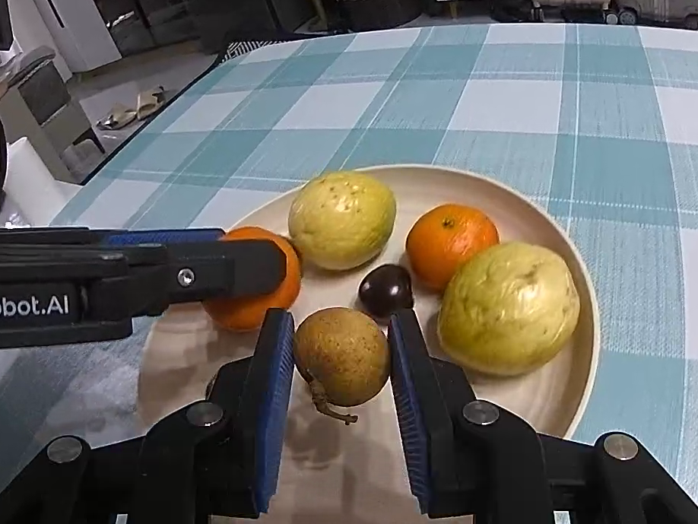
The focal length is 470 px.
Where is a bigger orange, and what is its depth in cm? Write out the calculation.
Pixel: (450, 233)
Opposite edges: (411, 270), (481, 211)
Span in the image = sqrt((481 - 411)^2 + (270 - 211)^2) = 92 px
Actual span ≈ 4.1 cm
Distance from the camera = focal length * actual span / span in the image = 470 * 4.1 / 92 = 20.9 cm
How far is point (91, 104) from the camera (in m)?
2.428
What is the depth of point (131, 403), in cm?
22.1
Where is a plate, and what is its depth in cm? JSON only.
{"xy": [344, 508], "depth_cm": 15.2}
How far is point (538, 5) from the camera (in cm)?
149.4
